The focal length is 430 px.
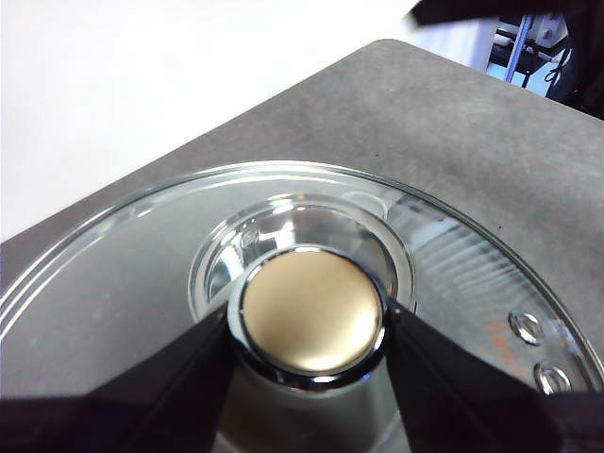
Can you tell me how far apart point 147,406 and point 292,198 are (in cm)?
13.4

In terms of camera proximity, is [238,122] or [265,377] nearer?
[265,377]

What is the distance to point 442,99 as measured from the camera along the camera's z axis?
2.885ft

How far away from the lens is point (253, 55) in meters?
0.831

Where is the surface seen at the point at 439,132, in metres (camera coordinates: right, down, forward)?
(0.246, -0.179, 0.811)

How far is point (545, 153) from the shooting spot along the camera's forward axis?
755mm

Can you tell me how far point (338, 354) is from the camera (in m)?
0.100

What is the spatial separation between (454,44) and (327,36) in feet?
2.041

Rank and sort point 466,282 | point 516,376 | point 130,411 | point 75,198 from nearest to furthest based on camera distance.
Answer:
point 130,411 → point 516,376 → point 466,282 → point 75,198

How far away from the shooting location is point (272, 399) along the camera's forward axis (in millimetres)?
118

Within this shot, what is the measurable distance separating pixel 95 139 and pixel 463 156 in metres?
0.622

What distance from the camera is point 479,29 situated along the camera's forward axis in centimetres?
144.7

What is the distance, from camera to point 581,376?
6.05 inches

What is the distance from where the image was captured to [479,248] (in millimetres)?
189

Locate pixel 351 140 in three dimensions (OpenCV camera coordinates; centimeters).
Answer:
(8.1, -16.5, 80.9)

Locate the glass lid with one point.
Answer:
[142, 274]

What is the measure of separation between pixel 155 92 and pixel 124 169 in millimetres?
147

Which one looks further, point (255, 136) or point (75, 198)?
point (255, 136)
